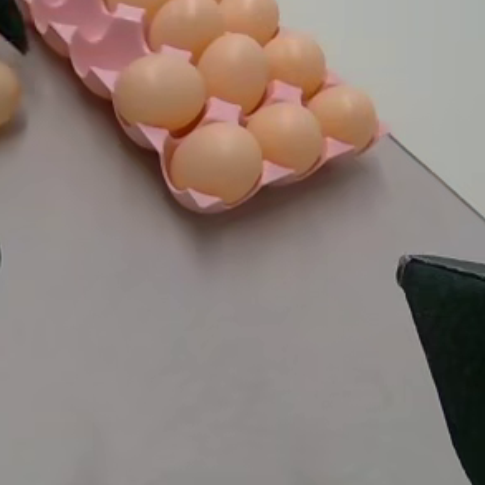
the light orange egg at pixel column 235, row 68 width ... 37 millimeters.
